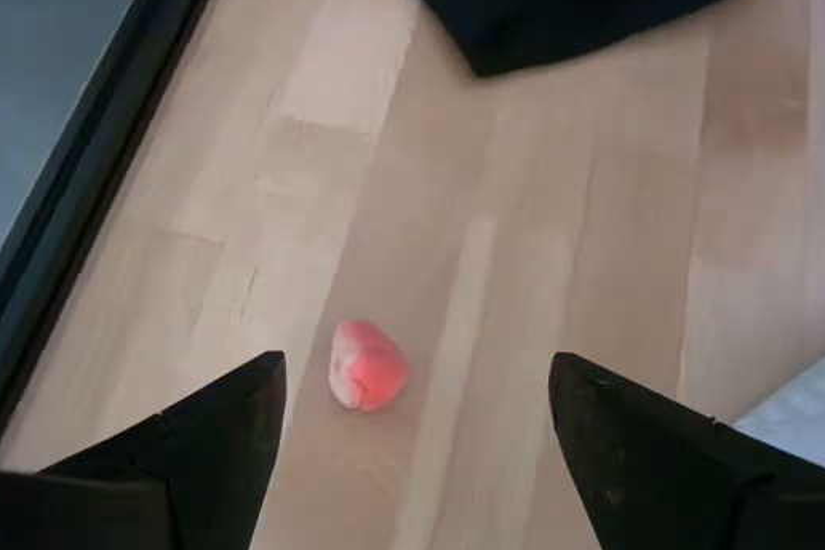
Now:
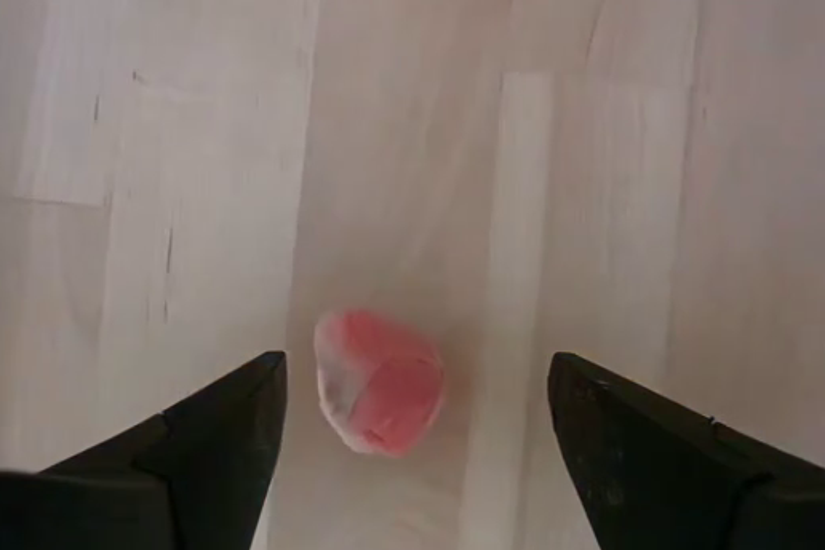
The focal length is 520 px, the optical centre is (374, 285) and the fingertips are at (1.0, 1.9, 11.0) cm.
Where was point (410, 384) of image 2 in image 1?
[388, 364]
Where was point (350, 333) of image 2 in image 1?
[357, 330]
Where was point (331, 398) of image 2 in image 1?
[337, 369]
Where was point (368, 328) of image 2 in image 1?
[368, 329]
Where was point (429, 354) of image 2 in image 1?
[403, 354]
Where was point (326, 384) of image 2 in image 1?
[336, 361]
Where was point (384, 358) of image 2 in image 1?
[376, 347]
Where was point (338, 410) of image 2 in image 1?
[340, 375]
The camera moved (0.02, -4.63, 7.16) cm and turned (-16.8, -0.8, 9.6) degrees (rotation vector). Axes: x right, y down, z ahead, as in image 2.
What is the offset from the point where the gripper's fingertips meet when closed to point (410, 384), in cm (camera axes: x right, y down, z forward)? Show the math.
Same point in image 1: (388, 364)
Lens distortion: small
Corrected for the turn = (388, 364) rotated by (16.8, 0.8, -9.6) degrees = (395, 207)
Shift in y = 207 - 384 = -177 px
Pixels from centre = 207 - 285 = -78 px
Depth = (focal length * move down - pixels from centre * move ahead) / shift = (520 * (-4.63) - (-78) * 7.16) / (-177) = (-2407.6 - (-558.48)) / (-177) = -1849.12 / (-177) = 10.4 cm
Right of the camera = (x - centre x) * depth / focal length = (410 - 374) * 10.4 / 520 = 0.7 cm
Down from the camera = (y - centre y) * depth / focal length = (384 - 285) * 10.4 / 520 = 2.0 cm
Offset = (right, down, depth) - fingertips = (0.7, 2.0, 10.4) - (1.0, 1.9, 11.0) = (-0.3, 0.1, -0.6) cm
If I closed now, would that point be between the fingertips? yes
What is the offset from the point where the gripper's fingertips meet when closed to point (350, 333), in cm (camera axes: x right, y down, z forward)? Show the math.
Same point in image 1: (357, 330)
Lens distortion: small
Corrected for the turn = (357, 330) rotated by (16.8, 0.8, -9.6) degrees = (359, 178)
Shift in y = 178 - 333 = -155 px
Pixels from centre = 178 - 285 = -107 px
Depth = (focal length * move down - pixels from centre * move ahead) / shift = (520 * (-4.63) - (-107) * 7.16) / (-155) = (-2407.6 - (-766.12)) / (-155) = -1641.48 / (-155) = 10.6 cm
Right of the camera = (x - centre x) * depth / focal length = (350 - 374) * 10.6 / 520 = -0.5 cm
Down from the camera = (y - centre y) * depth / focal length = (333 - 285) * 10.6 / 520 = 1.0 cm
Offset = (right, down, depth) - fingertips = (-0.5, 1.0, 10.6) - (1.0, 1.9, 11.0) = (-1.5, -0.9, -0.4) cm
If I closed now, would that point be between the fingertips? yes
